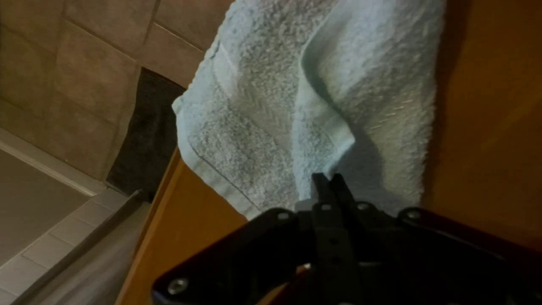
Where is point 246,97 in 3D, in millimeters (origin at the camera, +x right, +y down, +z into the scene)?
(-15, -32, 176)

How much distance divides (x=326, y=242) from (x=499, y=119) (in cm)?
14.7

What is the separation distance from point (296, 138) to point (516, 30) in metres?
0.124

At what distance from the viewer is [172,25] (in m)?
1.098

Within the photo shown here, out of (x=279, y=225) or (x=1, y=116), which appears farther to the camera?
(x=1, y=116)

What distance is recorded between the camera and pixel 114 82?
1243mm

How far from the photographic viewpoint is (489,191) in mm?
197

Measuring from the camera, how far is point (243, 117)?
181 millimetres

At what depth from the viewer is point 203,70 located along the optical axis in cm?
17.6

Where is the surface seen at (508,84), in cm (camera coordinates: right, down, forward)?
(12.8, -3.8, 16.9)

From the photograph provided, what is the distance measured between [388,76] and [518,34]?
6.8 centimetres

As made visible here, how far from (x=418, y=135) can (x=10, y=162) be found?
169.1 centimetres

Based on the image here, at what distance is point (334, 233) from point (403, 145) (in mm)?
96

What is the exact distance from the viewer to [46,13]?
1.173m

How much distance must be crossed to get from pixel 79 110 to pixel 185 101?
139.2cm

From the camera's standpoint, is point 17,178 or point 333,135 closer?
point 333,135

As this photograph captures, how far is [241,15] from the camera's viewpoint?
15.8cm

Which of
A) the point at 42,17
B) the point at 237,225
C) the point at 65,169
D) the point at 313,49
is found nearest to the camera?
the point at 313,49

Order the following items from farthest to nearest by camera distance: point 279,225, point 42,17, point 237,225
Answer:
point 42,17
point 237,225
point 279,225

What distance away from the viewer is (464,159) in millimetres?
192

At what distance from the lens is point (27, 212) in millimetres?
1197

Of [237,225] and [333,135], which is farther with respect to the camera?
[237,225]

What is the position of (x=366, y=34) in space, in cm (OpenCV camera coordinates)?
(4.6, -6.0, 15.6)
